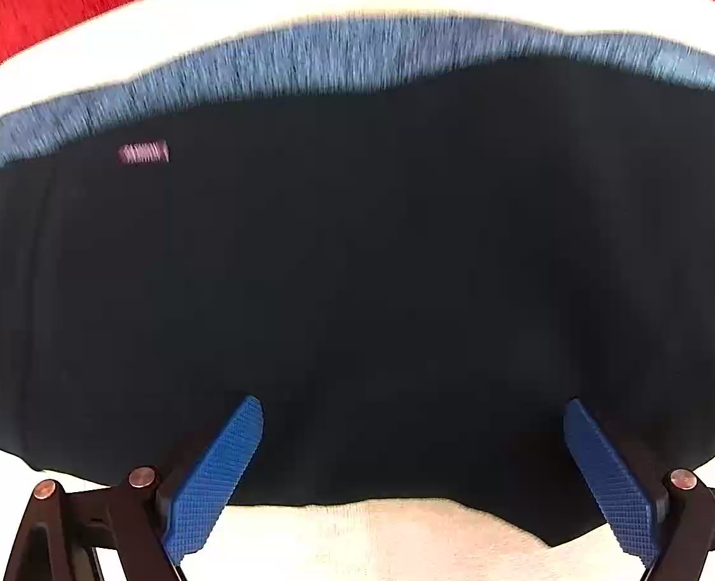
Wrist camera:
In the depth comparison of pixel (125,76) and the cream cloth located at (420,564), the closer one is the cream cloth located at (420,564).
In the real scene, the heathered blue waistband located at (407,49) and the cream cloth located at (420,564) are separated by 189 mm, point to point.
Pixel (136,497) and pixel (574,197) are 154 mm apart.
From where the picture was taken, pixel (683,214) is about 115 mm away.
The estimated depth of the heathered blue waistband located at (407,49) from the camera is 129 mm.
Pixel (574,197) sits 117 mm from the camera.
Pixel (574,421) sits 94 mm from the camera.
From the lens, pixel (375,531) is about 114 mm away.
